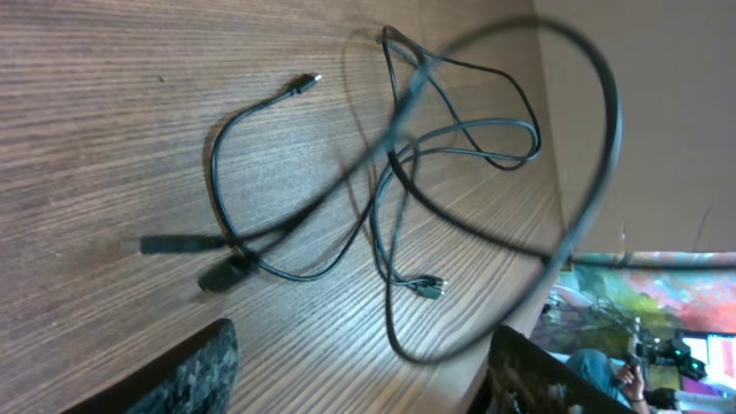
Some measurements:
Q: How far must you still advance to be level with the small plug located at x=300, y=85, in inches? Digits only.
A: 7.1
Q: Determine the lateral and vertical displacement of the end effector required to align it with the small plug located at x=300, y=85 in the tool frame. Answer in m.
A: left by 0.044 and up by 0.037
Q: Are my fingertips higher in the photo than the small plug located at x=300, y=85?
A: no
